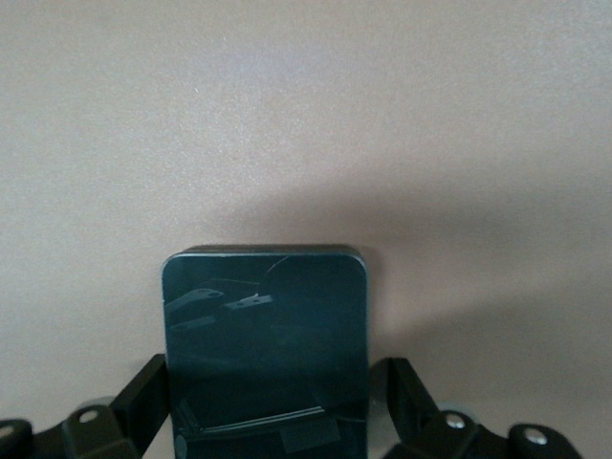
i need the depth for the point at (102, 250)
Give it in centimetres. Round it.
15 centimeters.
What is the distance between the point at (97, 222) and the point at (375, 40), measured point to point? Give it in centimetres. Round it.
13 centimeters.
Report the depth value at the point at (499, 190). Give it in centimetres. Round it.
13 centimeters.
